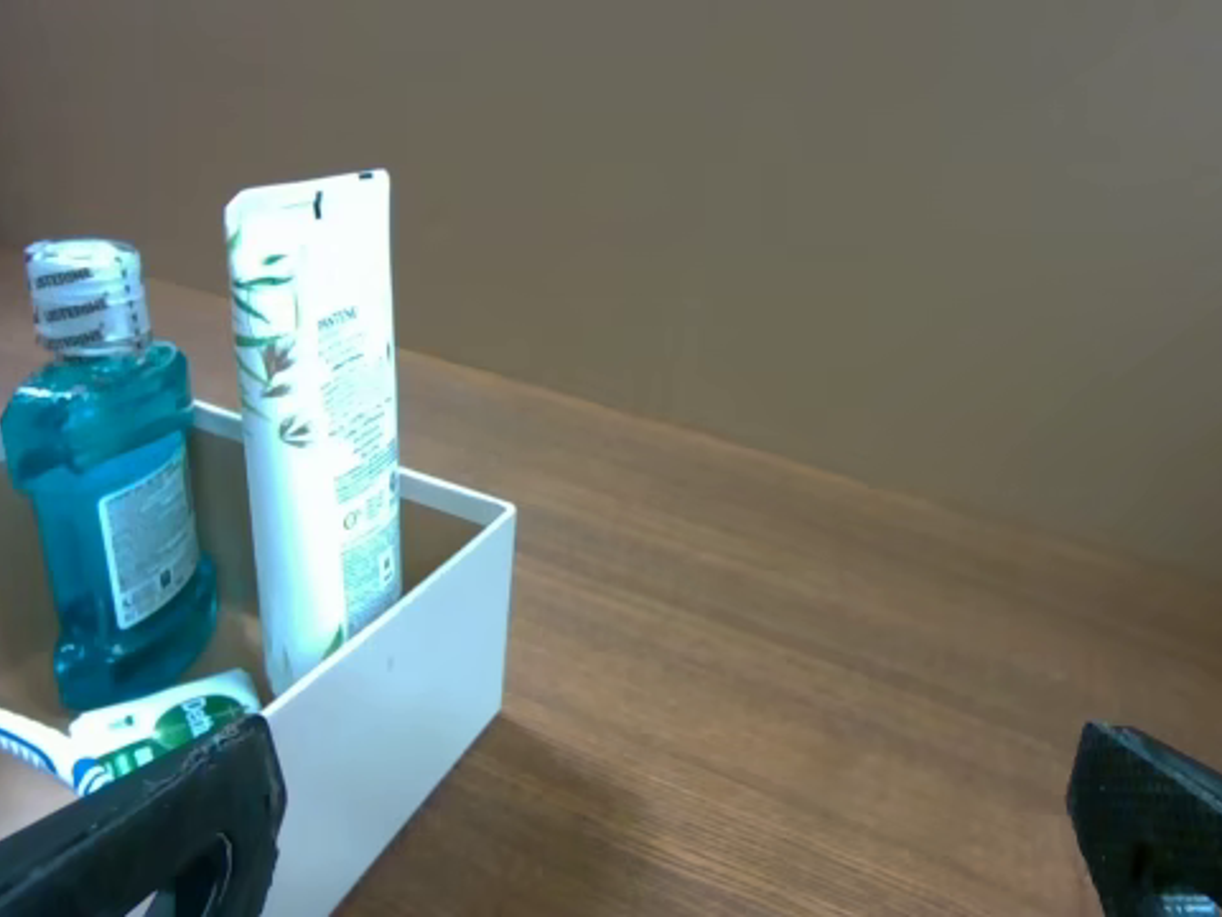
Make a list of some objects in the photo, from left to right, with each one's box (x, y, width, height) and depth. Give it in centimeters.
blue mouthwash bottle: [0, 239, 216, 472], 26.7 cm
green white toothpaste tube: [69, 670, 191, 109], 27.4 cm
white tube: [227, 171, 175, 522], 24.0 cm

